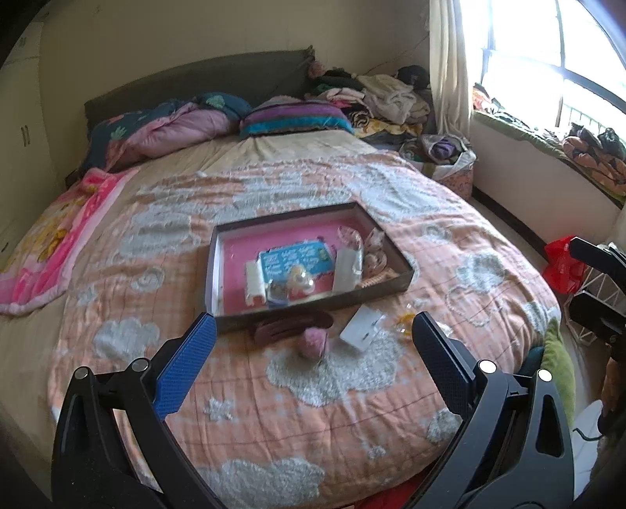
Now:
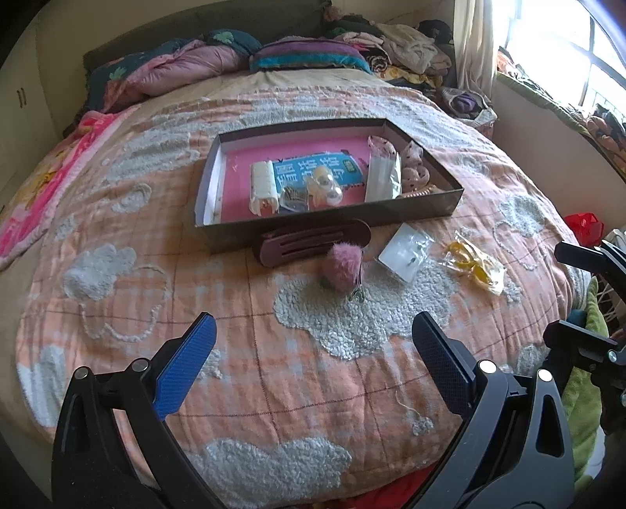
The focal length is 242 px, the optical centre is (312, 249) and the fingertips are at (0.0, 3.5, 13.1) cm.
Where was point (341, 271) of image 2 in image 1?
[311, 348]
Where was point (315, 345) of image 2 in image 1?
[294, 397]
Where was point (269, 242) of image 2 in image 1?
[260, 329]
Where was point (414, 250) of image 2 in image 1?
[368, 327]
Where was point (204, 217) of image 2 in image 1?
[211, 305]
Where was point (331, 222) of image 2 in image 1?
[304, 312]
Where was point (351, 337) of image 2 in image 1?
[320, 391]
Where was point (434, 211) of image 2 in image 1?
[389, 291]
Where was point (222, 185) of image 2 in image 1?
[222, 274]
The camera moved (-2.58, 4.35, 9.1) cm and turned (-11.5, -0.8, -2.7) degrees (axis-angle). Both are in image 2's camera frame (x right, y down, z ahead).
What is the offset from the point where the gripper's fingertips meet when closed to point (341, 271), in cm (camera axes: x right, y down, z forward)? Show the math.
Same point in image 1: (311, 348)
Lens distortion: small
With the camera's turn undone = (311, 348) rotated by (11.5, 0.8, 2.7) degrees = (311, 295)
Parallax in x = 311 − 341 = -30 px
Pixels from centre = 311 − 312 = -1 px
Depth = (focal length × move right − pixels from centre × move ahead) ÷ parallax = (242 × (-2.58) − (-1) × 9.1) ÷ (-30) = (-624.36 − (-9.1)) ÷ (-30) = -615.26 ÷ (-30) = 20.5 cm
Right of the camera = (x − centre x) × depth ÷ focal length = (341 − 312) × 20.5 ÷ 242 = 2.5 cm
Down from the camera = (y − centre y) × depth ÷ focal length = (271 − 249) × 20.5 ÷ 242 = 1.9 cm
From the fingertips = (right, down, depth) − fingertips = (2.5, 1.9, 20.5) − (0.0, 3.5, 13.1) = (2.5, -1.6, 7.4) cm
Between the fingers? no
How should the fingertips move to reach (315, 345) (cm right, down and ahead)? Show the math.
Same point in image 1: (294, 397)
Lens distortion: too large to triangulate
Depth ≈ 18.1 cm
Right of the camera ≈ 0.2 cm
Down from the camera ≈ 7.6 cm
From the fingertips = (right, down, depth) − fingertips = (0.2, 7.6, 18.1) − (0.0, 3.5, 13.1) = (0.2, 4.1, 5.0) cm
Between the fingers? no
